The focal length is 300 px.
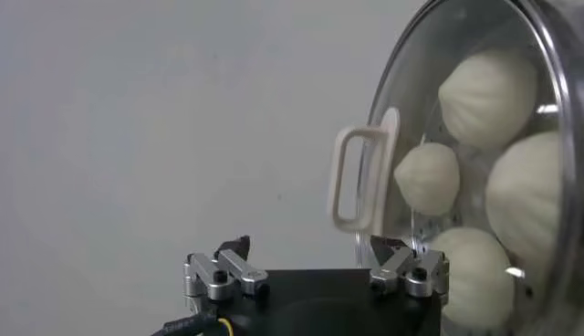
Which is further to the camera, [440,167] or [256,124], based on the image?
[256,124]

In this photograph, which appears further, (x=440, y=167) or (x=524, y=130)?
(x=440, y=167)

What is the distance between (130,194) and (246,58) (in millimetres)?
323

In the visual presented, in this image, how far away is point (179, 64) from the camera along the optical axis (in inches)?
20.18

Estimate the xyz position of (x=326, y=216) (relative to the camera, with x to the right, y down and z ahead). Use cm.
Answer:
(6.4, 8.2, 56.2)

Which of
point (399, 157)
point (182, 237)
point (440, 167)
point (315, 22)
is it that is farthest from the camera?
point (182, 237)

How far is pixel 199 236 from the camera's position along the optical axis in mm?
562

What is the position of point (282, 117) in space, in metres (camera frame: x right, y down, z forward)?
(-0.017, -0.098, 0.533)

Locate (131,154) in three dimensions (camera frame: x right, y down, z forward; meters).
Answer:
(-0.288, -0.033, 0.538)

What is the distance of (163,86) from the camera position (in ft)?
1.700

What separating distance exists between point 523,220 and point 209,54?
1.615 feet

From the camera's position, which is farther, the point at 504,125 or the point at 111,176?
the point at 111,176

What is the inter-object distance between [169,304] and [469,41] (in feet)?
2.052

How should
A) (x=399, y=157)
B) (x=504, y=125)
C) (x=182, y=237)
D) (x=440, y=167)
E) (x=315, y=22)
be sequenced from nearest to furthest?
1. (x=504, y=125)
2. (x=440, y=167)
3. (x=399, y=157)
4. (x=315, y=22)
5. (x=182, y=237)

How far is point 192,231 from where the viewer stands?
56.0cm

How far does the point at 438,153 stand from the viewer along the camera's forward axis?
1.002 feet

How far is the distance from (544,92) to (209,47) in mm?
464

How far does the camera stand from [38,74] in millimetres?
512

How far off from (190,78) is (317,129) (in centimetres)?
23.7

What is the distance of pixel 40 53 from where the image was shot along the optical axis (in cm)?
50.7

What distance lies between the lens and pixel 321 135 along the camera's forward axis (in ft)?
1.772

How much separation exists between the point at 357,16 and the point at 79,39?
0.471 m

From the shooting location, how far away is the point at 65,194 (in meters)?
0.547
